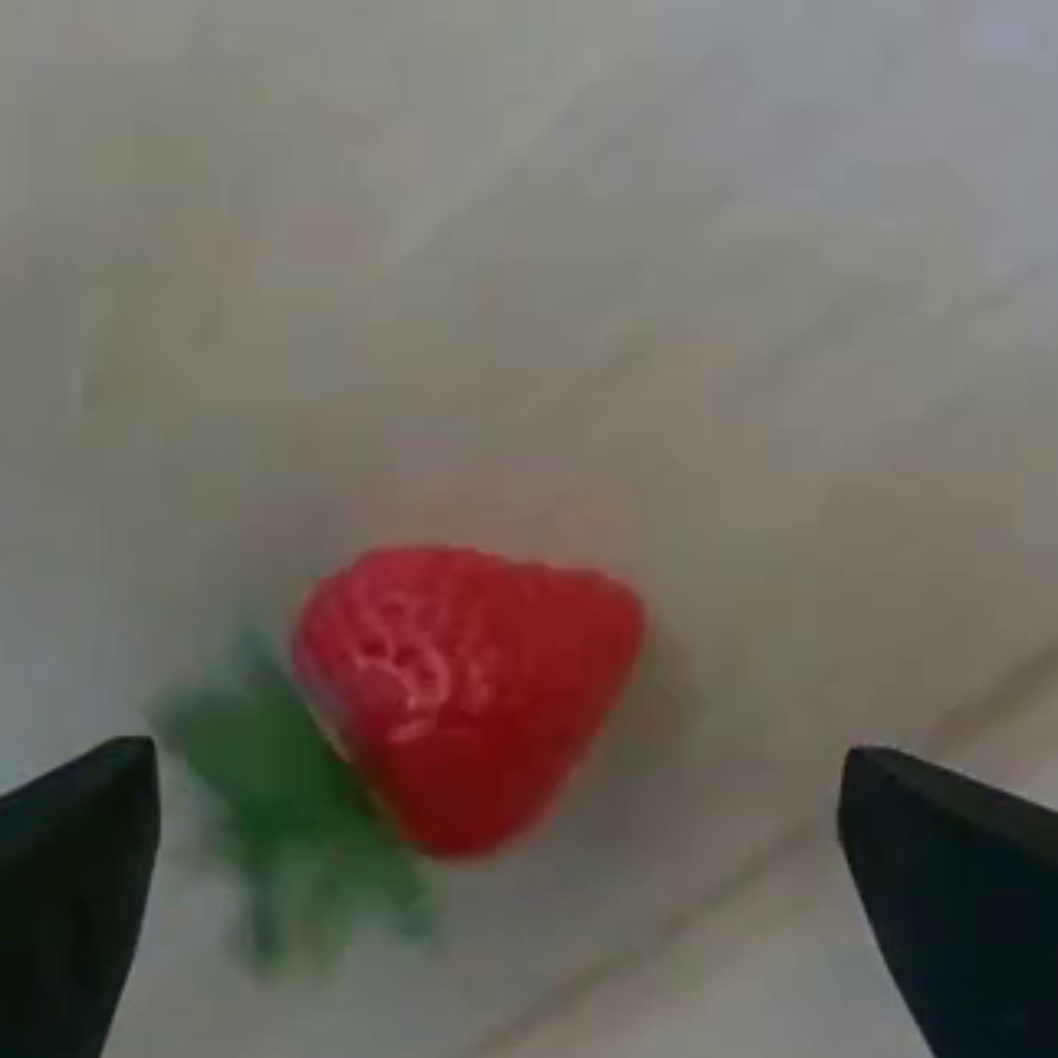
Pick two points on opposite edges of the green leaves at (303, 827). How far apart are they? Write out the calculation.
Actual size ~ 3.9 cm
Edge pixels: (234, 649), (348, 943)
Apparent size = sqrt((348 - 234)**2 + (943 - 649)**2) = 315 px
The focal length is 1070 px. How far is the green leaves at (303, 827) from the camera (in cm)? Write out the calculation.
Distance = focal length * actual size / apparent size = 1070 * 3.9 / 315 = 13.2 cm
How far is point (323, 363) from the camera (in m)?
0.113
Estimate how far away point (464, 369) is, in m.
0.112
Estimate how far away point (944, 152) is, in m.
0.101
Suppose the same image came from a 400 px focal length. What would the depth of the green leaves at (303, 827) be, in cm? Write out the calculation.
Distance = focal length * actual size / apparent size = 400 * 3.9 / 315 = 5.0 cm
